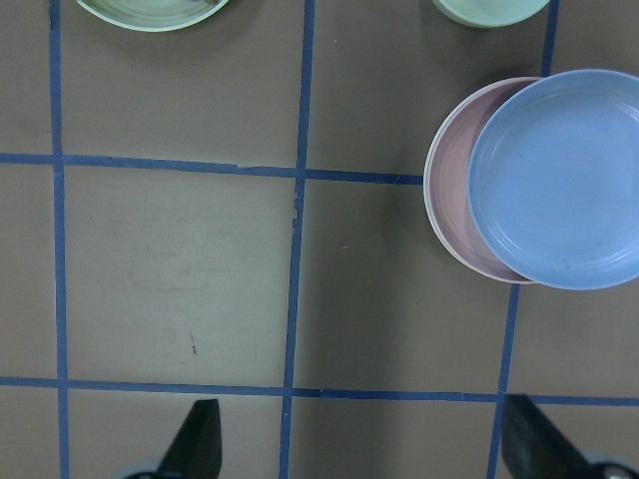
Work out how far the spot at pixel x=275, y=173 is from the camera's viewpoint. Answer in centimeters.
46.9 centimeters
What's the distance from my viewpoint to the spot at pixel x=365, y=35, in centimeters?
45.5 centimeters
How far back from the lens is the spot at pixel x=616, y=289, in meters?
0.515 meters
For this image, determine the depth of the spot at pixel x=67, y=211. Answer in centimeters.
46.7 centimeters
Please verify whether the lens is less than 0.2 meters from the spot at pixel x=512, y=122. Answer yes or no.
no
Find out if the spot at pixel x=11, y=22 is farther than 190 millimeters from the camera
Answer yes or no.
yes
